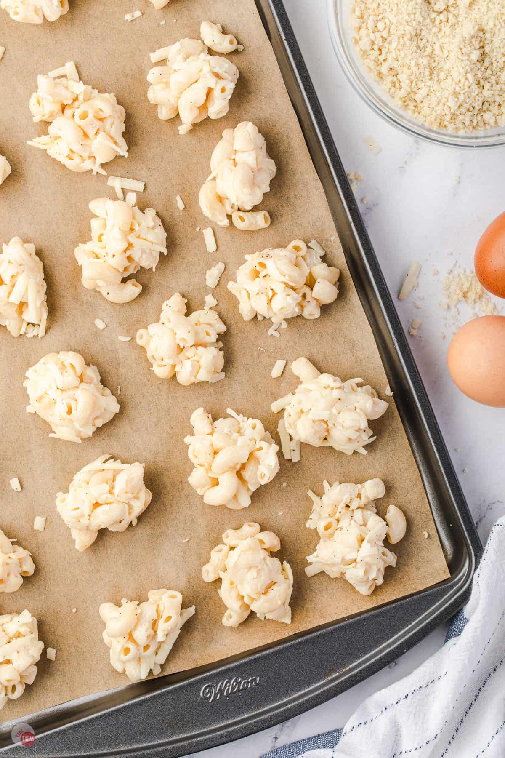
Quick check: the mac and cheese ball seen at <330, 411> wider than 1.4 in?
Yep.

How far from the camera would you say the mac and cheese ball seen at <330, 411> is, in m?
0.421 m.

